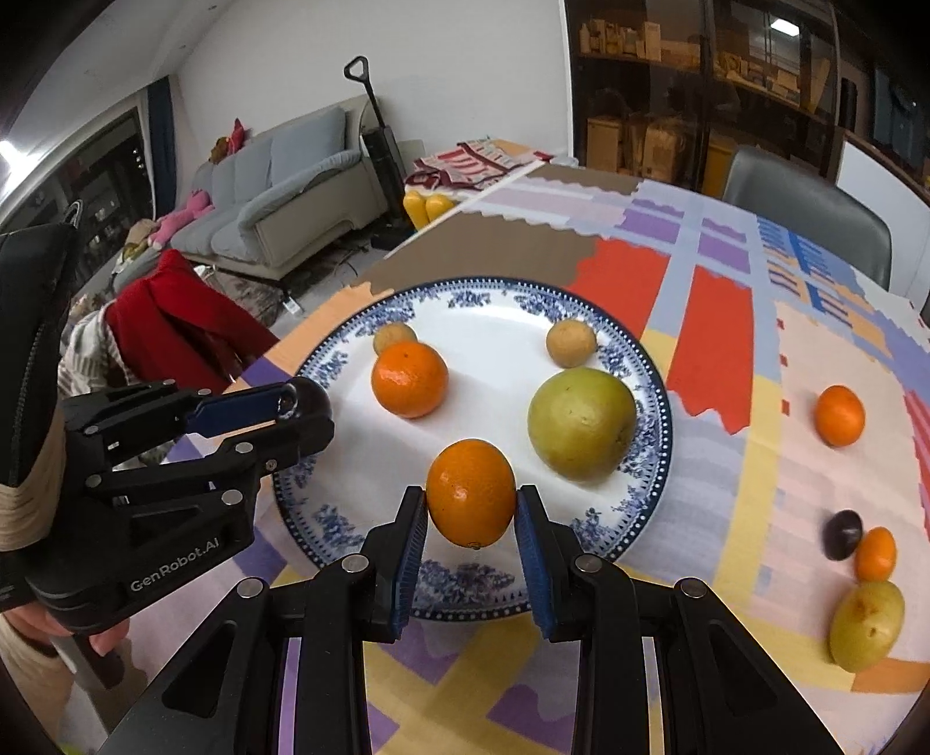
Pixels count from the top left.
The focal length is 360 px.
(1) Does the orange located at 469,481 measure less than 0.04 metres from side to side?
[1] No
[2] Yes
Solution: 2
